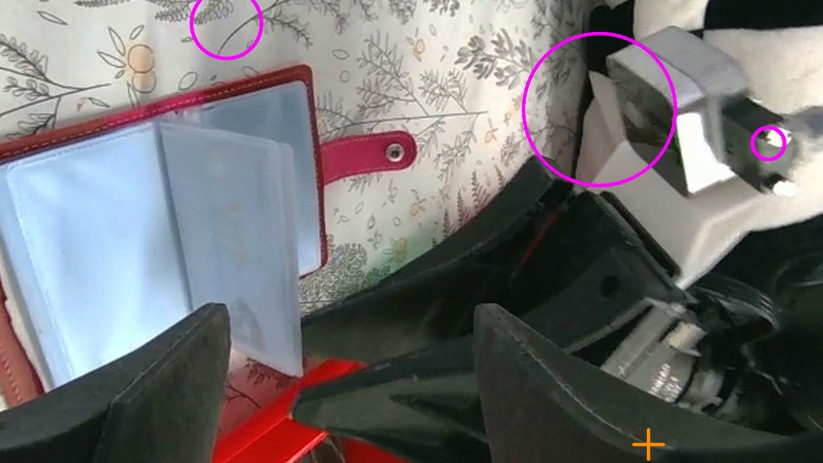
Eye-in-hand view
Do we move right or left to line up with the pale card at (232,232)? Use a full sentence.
To reach the pale card at (232,232), the hand has to go left.
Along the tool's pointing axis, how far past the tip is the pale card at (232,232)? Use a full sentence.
Counting only the direction the gripper points, the pale card at (232,232) is ahead of the jaw tips by 63 mm.
